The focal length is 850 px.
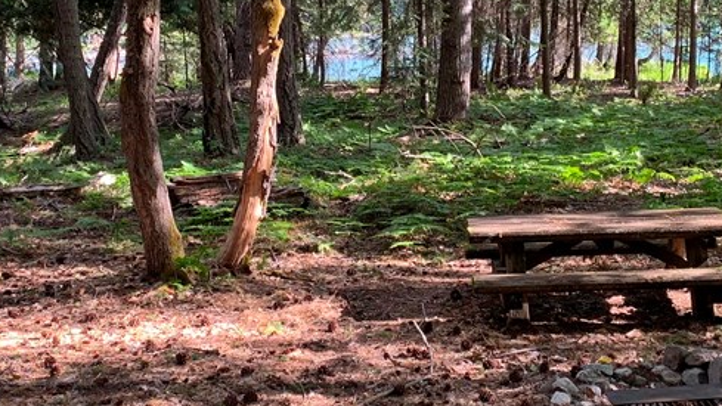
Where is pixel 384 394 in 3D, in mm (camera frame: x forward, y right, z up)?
(4931, 138, -1120)

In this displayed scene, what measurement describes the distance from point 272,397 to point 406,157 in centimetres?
846

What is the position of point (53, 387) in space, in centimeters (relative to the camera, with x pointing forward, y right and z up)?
(507, -185, -111)

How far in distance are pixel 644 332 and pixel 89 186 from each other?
8084 millimetres

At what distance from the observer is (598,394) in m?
4.73

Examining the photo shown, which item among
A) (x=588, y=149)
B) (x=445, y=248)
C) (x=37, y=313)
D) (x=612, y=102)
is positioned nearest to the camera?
(x=37, y=313)

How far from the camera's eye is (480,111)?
18.9 m

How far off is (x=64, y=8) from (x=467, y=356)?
11.0 m

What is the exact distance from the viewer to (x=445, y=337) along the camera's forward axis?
5981 millimetres

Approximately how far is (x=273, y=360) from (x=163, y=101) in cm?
1525

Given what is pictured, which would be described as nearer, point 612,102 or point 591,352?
point 591,352

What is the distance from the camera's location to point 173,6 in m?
19.9

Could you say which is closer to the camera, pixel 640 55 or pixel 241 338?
pixel 241 338

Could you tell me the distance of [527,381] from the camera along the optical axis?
16.6 ft

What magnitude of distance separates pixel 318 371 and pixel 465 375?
92 centimetres

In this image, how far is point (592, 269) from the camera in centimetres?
772

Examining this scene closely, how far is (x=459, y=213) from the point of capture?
965cm

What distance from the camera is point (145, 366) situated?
5.42 metres

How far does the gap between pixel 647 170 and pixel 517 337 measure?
5765mm

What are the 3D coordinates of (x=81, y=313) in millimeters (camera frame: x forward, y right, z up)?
(6563, -2170, -861)

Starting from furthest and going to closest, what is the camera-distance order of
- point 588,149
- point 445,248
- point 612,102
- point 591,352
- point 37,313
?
1. point 612,102
2. point 588,149
3. point 445,248
4. point 37,313
5. point 591,352

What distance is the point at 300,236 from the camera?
9.00 m

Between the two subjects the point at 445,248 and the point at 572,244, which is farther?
the point at 445,248
